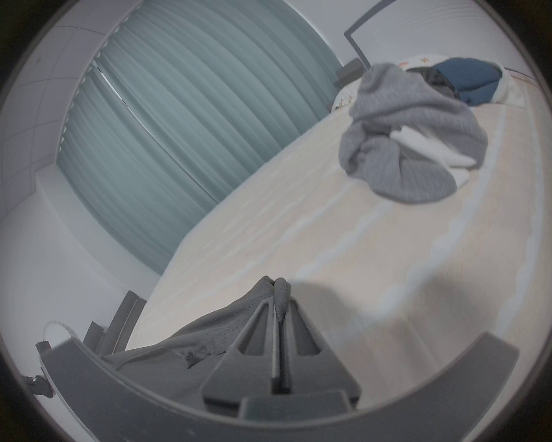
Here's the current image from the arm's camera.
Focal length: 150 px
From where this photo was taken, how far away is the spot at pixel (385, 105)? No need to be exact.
Roughly 13 cm.
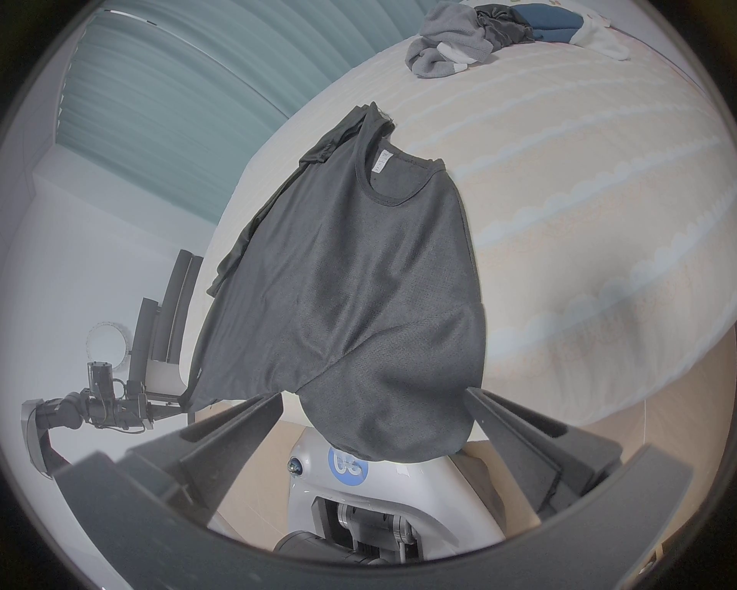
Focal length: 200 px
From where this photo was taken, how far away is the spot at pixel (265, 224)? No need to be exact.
Roughly 37 cm.
